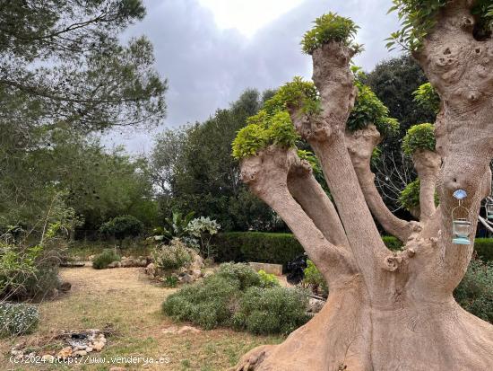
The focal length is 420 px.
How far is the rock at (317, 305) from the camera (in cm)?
767.2
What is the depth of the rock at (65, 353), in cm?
574.6
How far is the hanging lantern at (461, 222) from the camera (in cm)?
281.1
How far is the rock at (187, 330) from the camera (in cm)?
716.2
